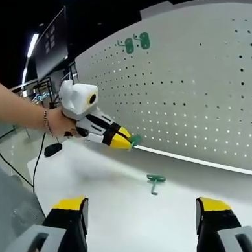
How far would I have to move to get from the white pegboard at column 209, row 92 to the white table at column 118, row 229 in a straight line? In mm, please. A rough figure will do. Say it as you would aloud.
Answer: three hundred fifteen millimetres
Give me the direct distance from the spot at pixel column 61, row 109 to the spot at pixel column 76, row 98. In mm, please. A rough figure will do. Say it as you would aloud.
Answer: fifty-three millimetres
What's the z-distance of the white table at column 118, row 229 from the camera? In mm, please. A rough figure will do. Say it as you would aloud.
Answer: one hundred ninety-five millimetres
